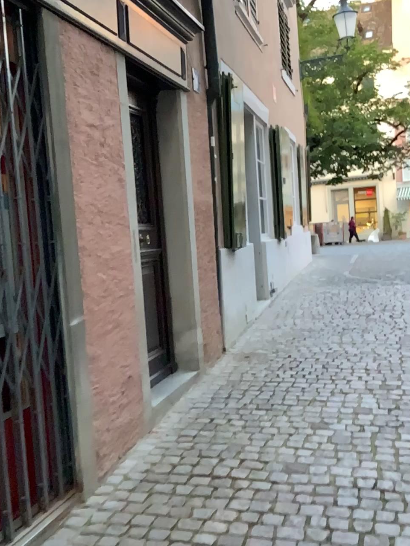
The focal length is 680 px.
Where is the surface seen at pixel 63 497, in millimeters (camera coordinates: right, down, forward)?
(-603, 955, 2916)

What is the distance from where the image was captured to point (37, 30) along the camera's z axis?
294cm

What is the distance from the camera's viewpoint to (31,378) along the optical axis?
2769 millimetres

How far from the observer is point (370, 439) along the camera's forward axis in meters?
3.49

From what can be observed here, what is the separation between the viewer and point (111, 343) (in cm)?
344

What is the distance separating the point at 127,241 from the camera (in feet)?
12.3

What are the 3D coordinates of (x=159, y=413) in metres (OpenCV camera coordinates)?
(-0.27, 0.84, 4.09)

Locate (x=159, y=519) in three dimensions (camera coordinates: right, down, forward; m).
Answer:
(-0.18, 1.00, 2.78)

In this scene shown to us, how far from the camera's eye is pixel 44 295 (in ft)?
9.57

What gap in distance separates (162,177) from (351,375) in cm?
190

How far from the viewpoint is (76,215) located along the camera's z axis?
10.1 feet

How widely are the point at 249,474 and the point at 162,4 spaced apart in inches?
118

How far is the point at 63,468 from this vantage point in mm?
3054

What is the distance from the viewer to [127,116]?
4026mm

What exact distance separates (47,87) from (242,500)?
6.44 ft
